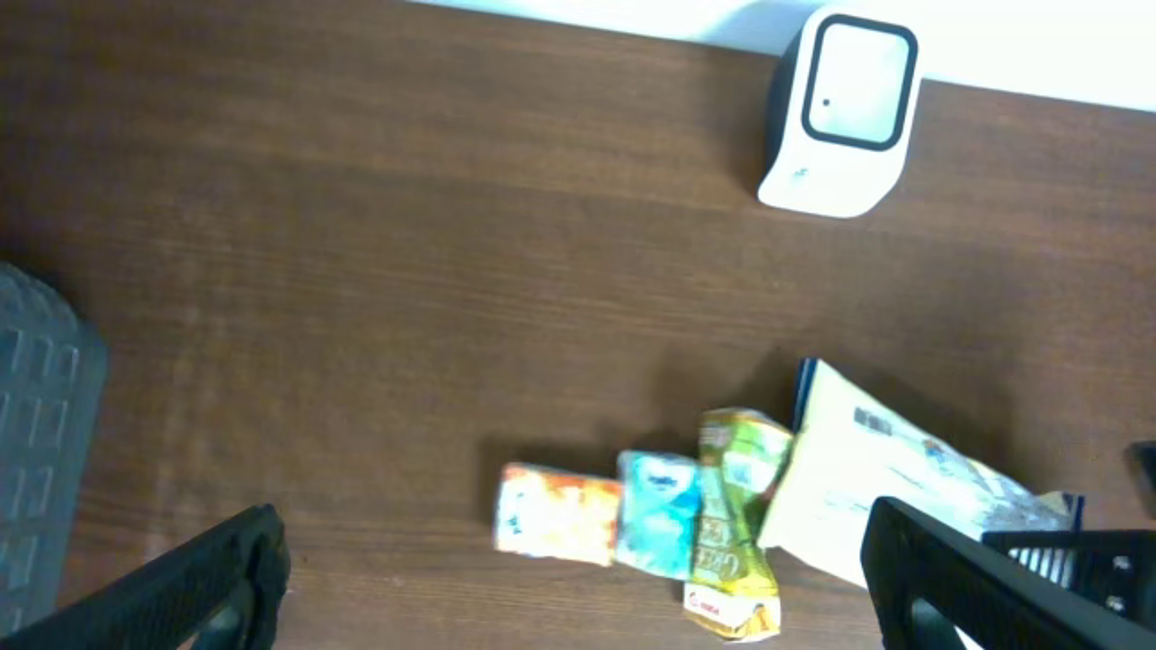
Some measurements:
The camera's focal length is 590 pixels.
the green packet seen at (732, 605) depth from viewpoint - 343 millimetres
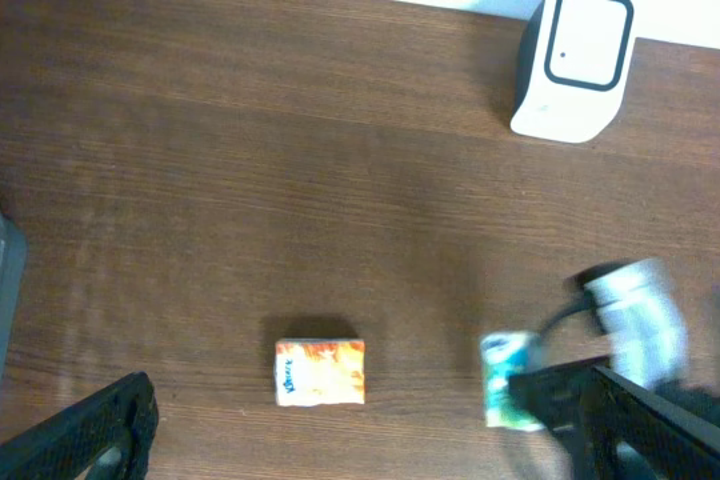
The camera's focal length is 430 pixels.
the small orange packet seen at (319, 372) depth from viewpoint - 359 millimetres
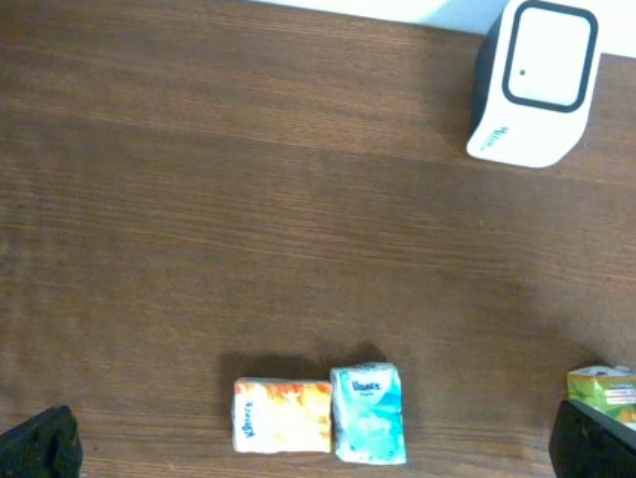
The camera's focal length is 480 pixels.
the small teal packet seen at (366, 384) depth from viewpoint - 371 millimetres
